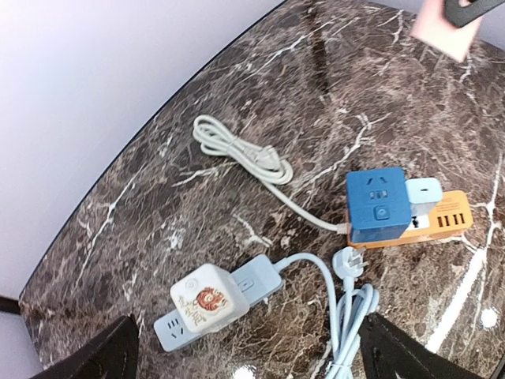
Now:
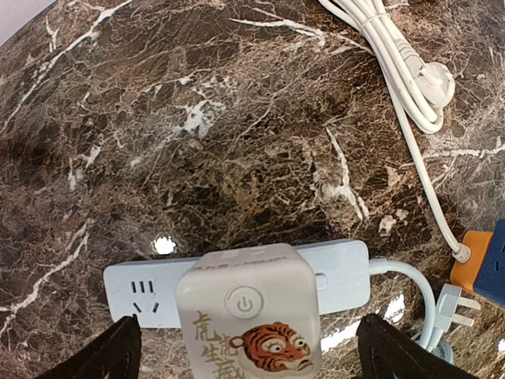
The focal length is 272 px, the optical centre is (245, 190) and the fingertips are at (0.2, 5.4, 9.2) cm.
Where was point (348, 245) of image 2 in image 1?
[254, 258]
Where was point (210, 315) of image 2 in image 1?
[182, 295]
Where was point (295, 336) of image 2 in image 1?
[214, 290]
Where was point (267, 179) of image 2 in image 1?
[215, 252]
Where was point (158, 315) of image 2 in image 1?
[184, 334]
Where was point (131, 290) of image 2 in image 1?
[168, 328]
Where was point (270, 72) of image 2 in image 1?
[198, 203]
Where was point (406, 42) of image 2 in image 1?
[252, 145]
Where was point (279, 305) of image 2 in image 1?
[203, 280]
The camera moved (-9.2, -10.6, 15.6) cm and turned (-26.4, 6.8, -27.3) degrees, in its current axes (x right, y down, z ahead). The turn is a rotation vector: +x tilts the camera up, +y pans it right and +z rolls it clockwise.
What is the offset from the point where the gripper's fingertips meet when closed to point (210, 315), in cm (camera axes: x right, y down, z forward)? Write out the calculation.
Match in image 1: (182, 295)
Lens distortion: noticeable, but triangulation still works here
Without the rotation = (182, 295) rotated by (26.4, -6.8, 27.3) degrees = (139, 123)
Disparity in y = 123 - 315 = -192 px
Pixels from centre = 123 - 190 = -67 px
Depth = (focal length * move down - pixels from centre * move ahead) / disparity = (272 * (-10.6) - (-67) * 15.6) / (-192) = (-2883.2 - (-1045.2)) / (-192) = -1838 / (-192) = 9.6 cm
Right of the camera ~ -1.4 cm
Down from the camera ~ 4.8 cm
From the fingertips = (right, down, depth) - fingertips = (-1.4, 4.8, 9.6) - (0.2, 5.4, 9.2) = (-1.6, -0.6, 0.4) cm
Between the fingers? maybe
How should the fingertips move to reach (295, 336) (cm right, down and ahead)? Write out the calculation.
Match in image 1: (214, 290)
Lens distortion: noticeable, but triangulation still works here
Without the rotation = (214, 290) rotated by (26.4, -6.8, 27.3) degrees = (171, 133)
Disparity in y = 133 - 336 = -203 px
Pixels from centre = 133 - 190 = -57 px
Depth = (focal length * move down - pixels from centre * move ahead) / disparity = (272 * (-10.6) - (-57) * 15.6) / (-203) = (-2883.2 - (-889.2)) / (-203) = -1994 / (-203) = 9.8 cm
Right of the camera ~ 2.0 cm
Down from the camera ~ 5.9 cm
From the fingertips = (right, down, depth) - fingertips = (2.0, 5.9, 9.8) - (0.2, 5.4, 9.2) = (1.8, 0.5, 0.6) cm
Between the fingers? yes
